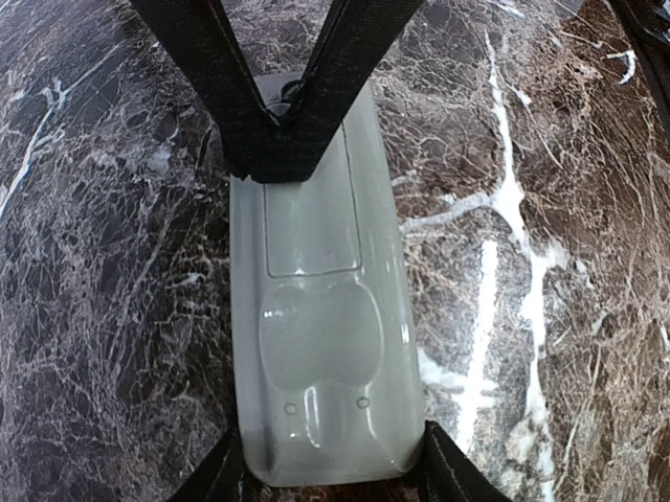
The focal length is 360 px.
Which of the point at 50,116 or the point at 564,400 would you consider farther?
the point at 50,116

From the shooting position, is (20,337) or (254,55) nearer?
(20,337)

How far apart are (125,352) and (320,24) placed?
0.163 metres

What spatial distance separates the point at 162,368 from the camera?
10.3 cm

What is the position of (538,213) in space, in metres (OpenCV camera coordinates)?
(0.079, -0.014, 0.117)

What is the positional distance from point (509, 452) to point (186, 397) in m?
0.104

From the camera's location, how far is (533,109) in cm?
13.2

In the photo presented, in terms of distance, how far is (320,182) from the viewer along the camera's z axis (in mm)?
95

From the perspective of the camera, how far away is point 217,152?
0.126m

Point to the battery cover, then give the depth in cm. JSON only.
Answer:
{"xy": [311, 220], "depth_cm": 9.2}

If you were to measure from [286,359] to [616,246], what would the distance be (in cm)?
13.3

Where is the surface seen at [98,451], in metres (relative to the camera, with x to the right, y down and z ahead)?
(-0.078, 0.069, 0.093)

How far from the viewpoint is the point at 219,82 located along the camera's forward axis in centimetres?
6.5

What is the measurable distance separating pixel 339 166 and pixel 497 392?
0.085 metres

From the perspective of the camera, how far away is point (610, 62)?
0.481ft

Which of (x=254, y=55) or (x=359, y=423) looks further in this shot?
(x=254, y=55)

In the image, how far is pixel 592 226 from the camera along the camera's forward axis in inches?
4.54

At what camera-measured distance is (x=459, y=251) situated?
113 millimetres
